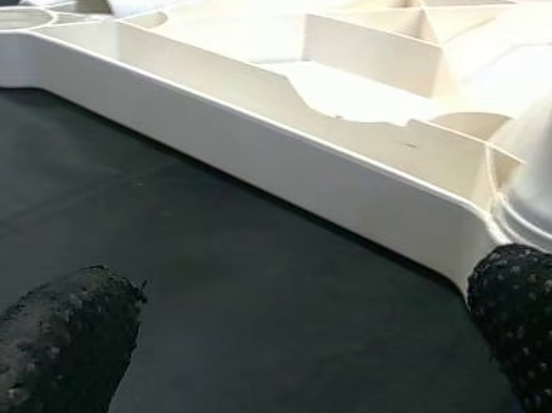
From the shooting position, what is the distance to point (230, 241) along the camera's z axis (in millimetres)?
226

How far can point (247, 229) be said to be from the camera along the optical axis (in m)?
0.23

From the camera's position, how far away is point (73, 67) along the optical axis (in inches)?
12.16

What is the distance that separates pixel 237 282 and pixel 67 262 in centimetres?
6.3

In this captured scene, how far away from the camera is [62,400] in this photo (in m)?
0.07

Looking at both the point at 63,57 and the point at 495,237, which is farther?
the point at 63,57

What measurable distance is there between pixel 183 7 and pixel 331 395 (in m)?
0.28

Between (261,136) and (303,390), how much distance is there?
115 millimetres

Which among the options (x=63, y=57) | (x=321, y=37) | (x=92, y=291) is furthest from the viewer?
(x=321, y=37)

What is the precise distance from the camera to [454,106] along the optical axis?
0.34 metres

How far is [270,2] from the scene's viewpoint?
0.41 metres

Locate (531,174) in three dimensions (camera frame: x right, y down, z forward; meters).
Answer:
(0.085, -0.011, 0.192)

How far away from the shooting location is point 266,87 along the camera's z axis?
0.29m

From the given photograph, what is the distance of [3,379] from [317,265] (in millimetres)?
163

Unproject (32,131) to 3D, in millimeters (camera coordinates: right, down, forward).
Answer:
(-123, -38, 292)

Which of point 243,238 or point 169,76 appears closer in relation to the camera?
point 243,238

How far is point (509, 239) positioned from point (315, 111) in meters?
0.11

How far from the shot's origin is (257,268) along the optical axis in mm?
214

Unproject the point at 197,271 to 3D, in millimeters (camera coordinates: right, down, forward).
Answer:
(-28, 23, 210)

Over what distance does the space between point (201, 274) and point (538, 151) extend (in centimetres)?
12.3

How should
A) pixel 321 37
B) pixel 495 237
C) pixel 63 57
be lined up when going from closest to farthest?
pixel 495 237
pixel 63 57
pixel 321 37

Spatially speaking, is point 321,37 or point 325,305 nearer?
point 325,305

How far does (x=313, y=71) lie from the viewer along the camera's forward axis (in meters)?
0.39
